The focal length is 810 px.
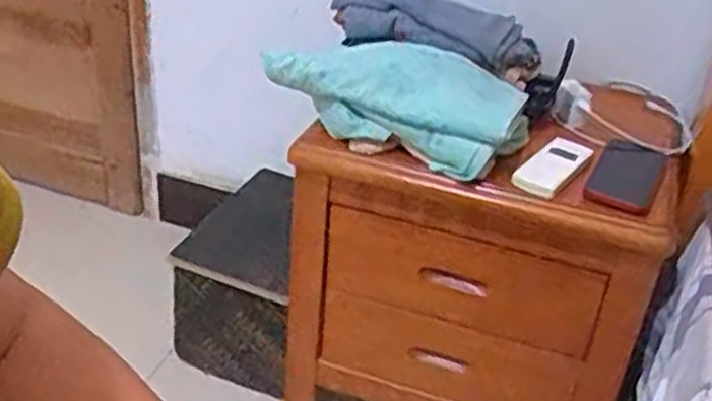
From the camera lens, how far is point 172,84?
1.594 meters

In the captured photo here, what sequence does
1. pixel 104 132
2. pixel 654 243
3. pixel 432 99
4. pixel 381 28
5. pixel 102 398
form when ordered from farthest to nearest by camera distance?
pixel 104 132
pixel 381 28
pixel 432 99
pixel 654 243
pixel 102 398

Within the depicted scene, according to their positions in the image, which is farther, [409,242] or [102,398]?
[409,242]

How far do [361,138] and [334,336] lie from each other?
0.352 m

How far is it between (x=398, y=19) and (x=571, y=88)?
0.262 m

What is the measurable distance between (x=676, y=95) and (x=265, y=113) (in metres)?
0.732

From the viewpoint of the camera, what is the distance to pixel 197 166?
1654 mm

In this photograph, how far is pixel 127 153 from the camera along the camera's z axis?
1.710 m

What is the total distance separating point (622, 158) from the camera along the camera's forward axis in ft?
3.691

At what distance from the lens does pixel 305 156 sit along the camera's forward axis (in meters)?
1.062

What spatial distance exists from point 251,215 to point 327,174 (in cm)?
57.3

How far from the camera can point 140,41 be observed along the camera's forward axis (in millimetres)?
1576

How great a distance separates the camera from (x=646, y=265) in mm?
965

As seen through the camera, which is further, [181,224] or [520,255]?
[181,224]

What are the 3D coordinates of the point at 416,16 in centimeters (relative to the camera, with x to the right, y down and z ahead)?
(8.6, -25.9, 113.7)

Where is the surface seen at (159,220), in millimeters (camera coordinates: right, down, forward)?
(-427, 44, 1750)

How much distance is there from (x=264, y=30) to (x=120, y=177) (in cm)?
50.0

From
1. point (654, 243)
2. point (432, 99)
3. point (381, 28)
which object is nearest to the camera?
point (654, 243)

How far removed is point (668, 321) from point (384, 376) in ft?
1.381

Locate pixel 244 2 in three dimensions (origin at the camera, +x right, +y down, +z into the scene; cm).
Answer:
(-21.1, -37.3, 151.7)

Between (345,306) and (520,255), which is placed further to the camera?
(345,306)

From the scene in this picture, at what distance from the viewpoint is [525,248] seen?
3.316 feet

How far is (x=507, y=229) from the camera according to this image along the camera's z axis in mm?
1010
